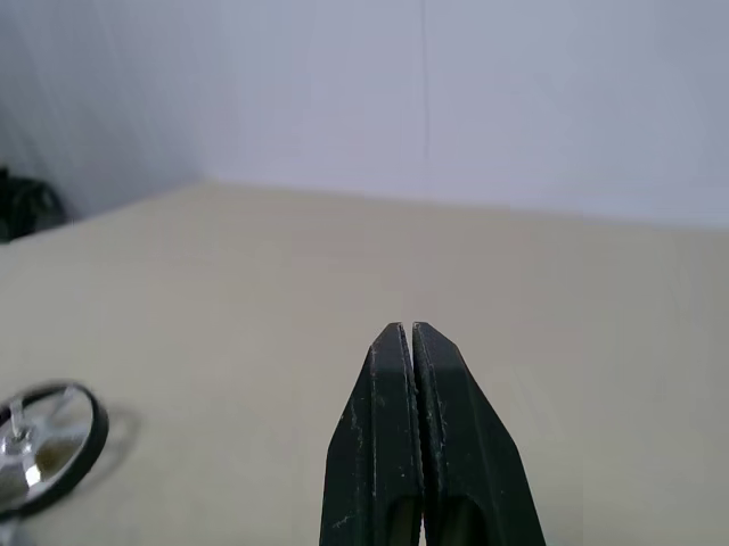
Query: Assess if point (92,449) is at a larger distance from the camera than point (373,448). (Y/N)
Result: Y.
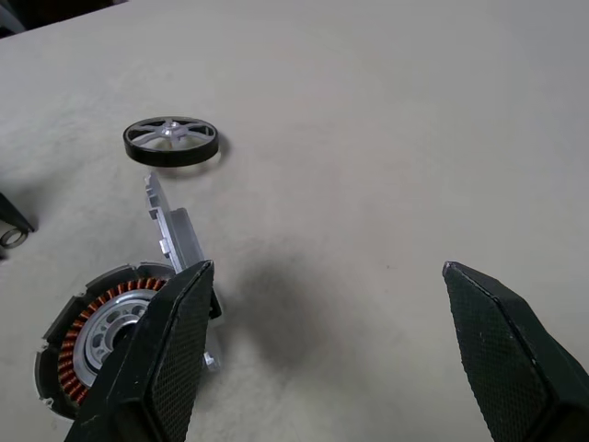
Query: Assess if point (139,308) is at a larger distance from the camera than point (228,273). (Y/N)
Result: N.
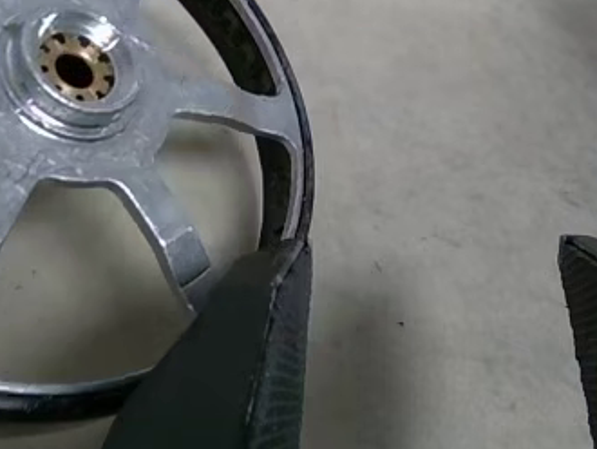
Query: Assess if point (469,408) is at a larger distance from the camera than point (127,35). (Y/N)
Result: Y.
